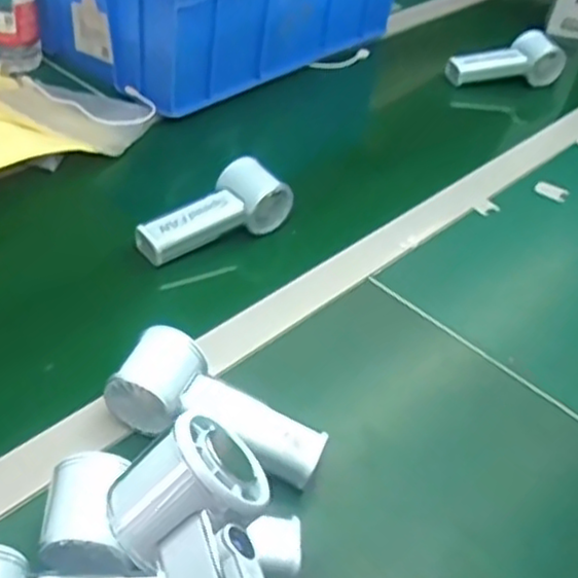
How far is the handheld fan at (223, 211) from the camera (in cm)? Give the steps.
Edge pixels: (150, 263), (277, 179)
Real span ≈ 14.4 cm
Span in the image = √((277 − 150)² + (263 − 179)²) = 152 px
Focal length ≈ 720 px
Depth = focal length × real span ÷ span in the image = 720 × 14.4 ÷ 152 = 68.2 cm
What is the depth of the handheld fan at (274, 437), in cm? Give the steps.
Edge pixels: (125, 360), (304, 487)
Real span ≈ 15.1 cm
Span in the image = √((304 − 125)² + (487 − 360)²) = 219 px
Depth = focal length × real span ÷ span in the image = 720 × 15.1 ÷ 219 = 49.6 cm
